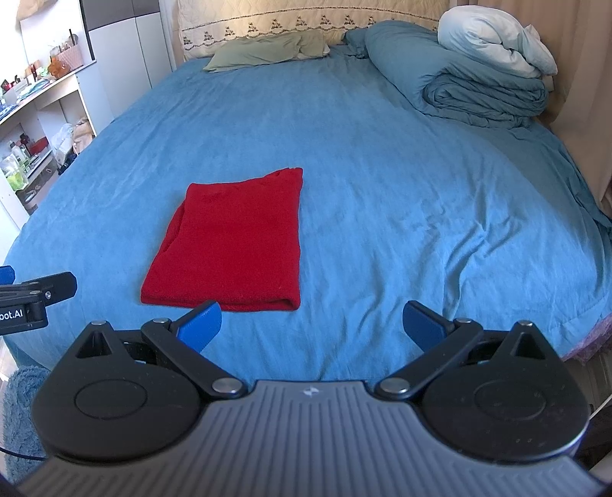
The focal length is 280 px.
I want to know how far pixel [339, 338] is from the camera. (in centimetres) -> 35.5cm
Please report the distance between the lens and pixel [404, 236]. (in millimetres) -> 465mm
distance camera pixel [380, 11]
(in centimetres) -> 131.9cm
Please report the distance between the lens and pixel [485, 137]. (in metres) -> 0.699m
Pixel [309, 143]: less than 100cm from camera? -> yes
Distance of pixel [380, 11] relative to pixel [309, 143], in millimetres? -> 1428mm
